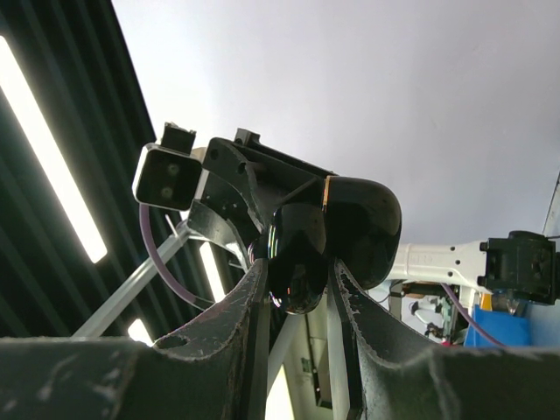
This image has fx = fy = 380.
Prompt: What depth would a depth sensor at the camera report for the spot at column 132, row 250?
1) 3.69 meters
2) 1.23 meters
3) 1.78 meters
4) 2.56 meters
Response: 4)

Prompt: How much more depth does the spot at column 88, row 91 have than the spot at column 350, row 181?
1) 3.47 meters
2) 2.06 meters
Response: 2)

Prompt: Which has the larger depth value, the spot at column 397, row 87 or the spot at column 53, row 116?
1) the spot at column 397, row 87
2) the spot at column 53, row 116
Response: 2)

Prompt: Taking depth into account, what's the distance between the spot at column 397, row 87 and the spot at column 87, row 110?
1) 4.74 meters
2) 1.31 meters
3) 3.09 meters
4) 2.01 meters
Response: 4)

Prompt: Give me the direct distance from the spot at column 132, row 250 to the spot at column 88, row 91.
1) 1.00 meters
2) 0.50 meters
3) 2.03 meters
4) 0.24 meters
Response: 1)

